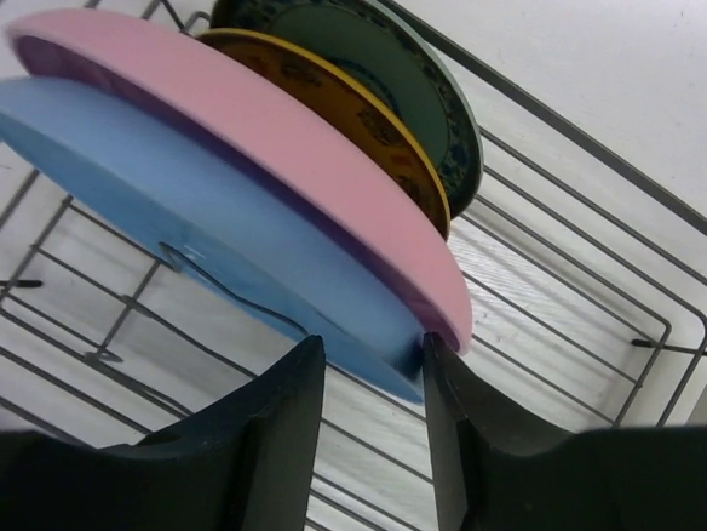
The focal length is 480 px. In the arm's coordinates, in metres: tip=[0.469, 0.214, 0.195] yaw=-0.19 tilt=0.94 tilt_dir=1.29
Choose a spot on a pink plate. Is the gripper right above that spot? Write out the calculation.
Pink plate: at (279, 146)
Spot straight below the gripper: (373, 344)
Gap right in the image ≈ -0.026 m
Gap up in the image ≈ 0.049 m
Image right, in the arm's axes = (cos(yaw), sin(yaw)) = (cos(-0.19), sin(-0.19)) = (0.982, -0.189)
Image up, in the arm's axes = (-sin(yaw), cos(yaw)) = (0.189, 0.982)
Move = gap right · image right + gap up · image up = -0.026 · (0.982, -0.189) + 0.049 · (0.189, 0.982) = (-0.016, 0.053) m
Target = tip + move = (0.469, 0.214) + (-0.016, 0.053) = (0.453, 0.267) m
Distance to move = √((-0.016)² + 0.053²) = 0.055 m
Lined up (within 0.02 m)? 0.055 ≥ 0.02, so no
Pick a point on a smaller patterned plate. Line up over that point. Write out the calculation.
Smaller patterned plate: at (388, 73)
Spot straight below the gripper: (373, 344)
Gap right in the image ≈ 0.012 m
Gap up in the image ≈ 0.114 m
Image right, in the arm's axes = (cos(yaw), sin(yaw)) = (cos(-0.19), sin(-0.19)) = (0.982, -0.189)
Image up, in the arm's axes = (-sin(yaw), cos(yaw)) = (0.189, 0.982)
Move = gap right · image right + gap up · image up = 0.012 · (0.982, -0.189) + 0.114 · (0.189, 0.982) = (0.033, 0.110) m
Target = tip + move = (0.469, 0.214) + (0.033, 0.110) = (0.502, 0.324) m
Distance to move = √(0.033² + 0.110²) = 0.115 m
Already lined up (within 0.02 m)? 0.115 ≥ 0.02, so no
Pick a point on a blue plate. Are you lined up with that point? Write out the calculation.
Blue plate: at (182, 182)
Spot straight below the gripper: (373, 344)
Gap right in the image ≈ -0.048 m
Gap up in the image ≈ 0.041 m
Image right, in the arm's axes = (cos(yaw), sin(yaw)) = (cos(-0.19), sin(-0.19)) = (0.982, -0.189)
Image up, in the arm's axes = (-sin(yaw), cos(yaw)) = (0.189, 0.982)
Move = gap right · image right + gap up · image up = -0.048 · (0.982, -0.189) + 0.041 · (0.189, 0.982) = (-0.039, 0.049) m
Target = tip + move = (0.469, 0.214) + (-0.039, 0.049) = (0.430, 0.263) m
Distance to move = √((-0.039)² + 0.049²) = 0.063 m
Lined up (within 0.02 m)? 0.063 ≥ 0.02, so no
